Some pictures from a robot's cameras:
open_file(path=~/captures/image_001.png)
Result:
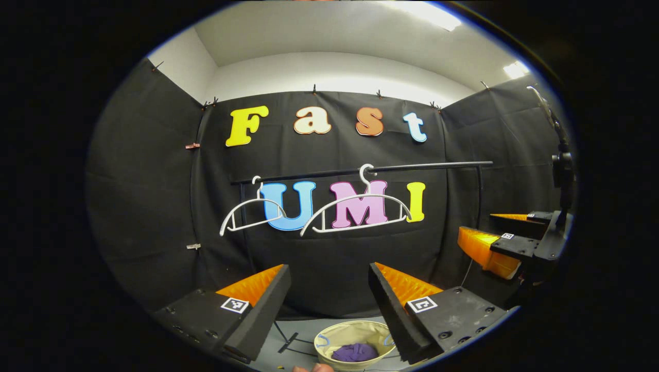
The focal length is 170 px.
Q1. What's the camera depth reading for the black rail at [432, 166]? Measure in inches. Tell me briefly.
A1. 14.9 inches from the camera.

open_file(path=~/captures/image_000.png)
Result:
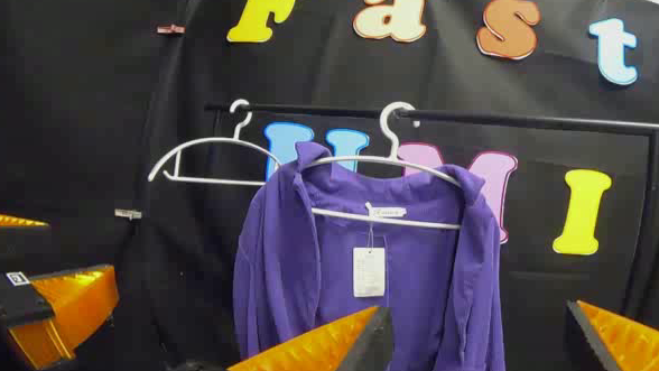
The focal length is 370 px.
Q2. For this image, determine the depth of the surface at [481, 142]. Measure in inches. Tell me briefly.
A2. I'd estimate 37.4 inches.

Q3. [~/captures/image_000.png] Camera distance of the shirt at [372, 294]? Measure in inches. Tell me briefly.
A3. Around 21.8 inches.

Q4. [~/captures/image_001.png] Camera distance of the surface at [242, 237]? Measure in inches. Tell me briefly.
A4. Somewhere near 34.1 inches.

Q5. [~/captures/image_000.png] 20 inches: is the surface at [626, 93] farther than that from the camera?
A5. yes

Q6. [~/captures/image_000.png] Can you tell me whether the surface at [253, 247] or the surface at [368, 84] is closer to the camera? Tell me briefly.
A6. Closer: the surface at [253, 247]

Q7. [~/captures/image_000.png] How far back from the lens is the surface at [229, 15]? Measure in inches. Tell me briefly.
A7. I'd estimate 44.2 inches.

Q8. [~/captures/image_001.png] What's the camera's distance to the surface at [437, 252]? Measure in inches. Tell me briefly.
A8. Roughly 37.3 inches from the viewpoint.

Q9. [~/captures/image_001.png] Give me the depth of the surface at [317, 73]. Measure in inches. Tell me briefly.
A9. I'd say 41.6 inches.

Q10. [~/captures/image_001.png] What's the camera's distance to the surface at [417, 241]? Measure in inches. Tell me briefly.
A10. Looks like 36.3 inches.

